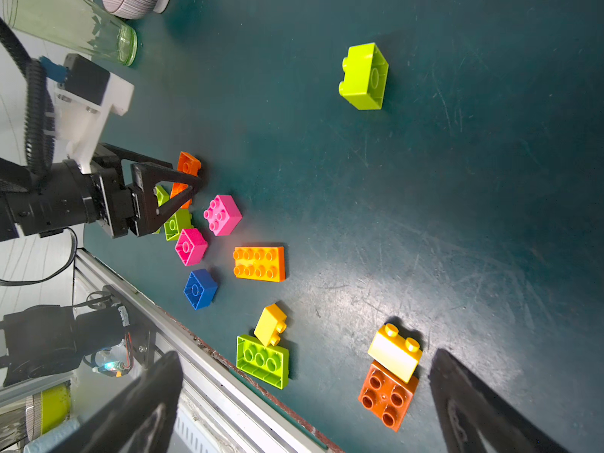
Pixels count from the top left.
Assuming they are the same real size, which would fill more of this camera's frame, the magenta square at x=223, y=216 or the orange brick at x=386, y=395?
the orange brick
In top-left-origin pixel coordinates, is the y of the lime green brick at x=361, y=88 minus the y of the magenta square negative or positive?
negative
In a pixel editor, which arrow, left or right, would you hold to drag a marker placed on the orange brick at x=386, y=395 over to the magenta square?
left
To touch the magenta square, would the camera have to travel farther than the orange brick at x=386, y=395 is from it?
yes
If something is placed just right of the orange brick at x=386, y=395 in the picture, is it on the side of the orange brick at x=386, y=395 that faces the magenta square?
no
